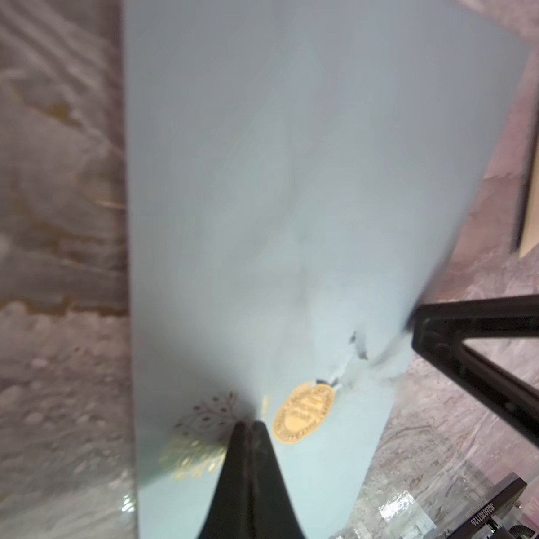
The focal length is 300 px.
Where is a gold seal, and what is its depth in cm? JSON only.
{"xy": [306, 407], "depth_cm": 10.6}
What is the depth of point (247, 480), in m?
0.07
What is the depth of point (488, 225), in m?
0.12
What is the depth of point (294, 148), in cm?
6.6
